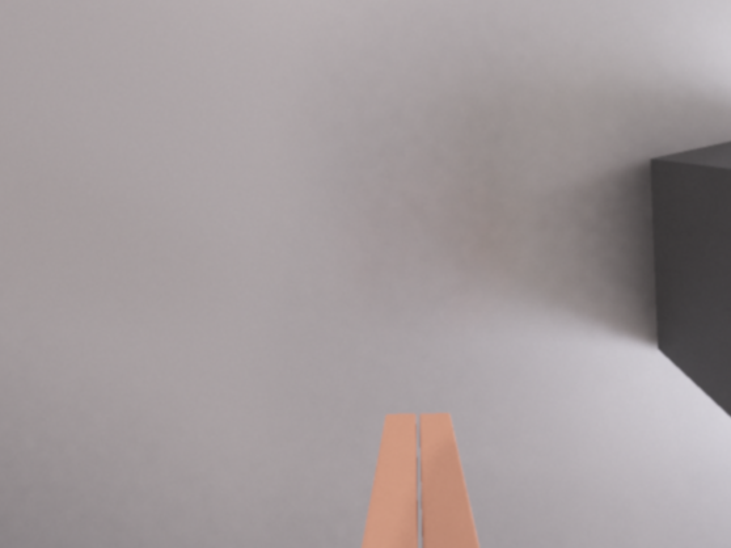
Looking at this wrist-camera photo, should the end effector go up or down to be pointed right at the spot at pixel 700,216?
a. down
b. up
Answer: b. up
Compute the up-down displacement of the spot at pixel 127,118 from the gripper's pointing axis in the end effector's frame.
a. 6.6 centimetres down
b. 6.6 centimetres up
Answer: b. 6.6 centimetres up
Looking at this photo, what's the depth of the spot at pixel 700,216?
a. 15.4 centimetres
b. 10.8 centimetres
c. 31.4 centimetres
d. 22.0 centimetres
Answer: b. 10.8 centimetres
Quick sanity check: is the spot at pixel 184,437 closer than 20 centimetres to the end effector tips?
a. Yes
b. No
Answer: a. Yes
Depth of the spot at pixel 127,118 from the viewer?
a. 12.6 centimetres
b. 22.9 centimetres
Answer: a. 12.6 centimetres
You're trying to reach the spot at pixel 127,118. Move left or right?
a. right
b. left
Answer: b. left
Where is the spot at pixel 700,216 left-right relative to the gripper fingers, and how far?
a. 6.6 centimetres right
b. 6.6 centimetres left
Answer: a. 6.6 centimetres right
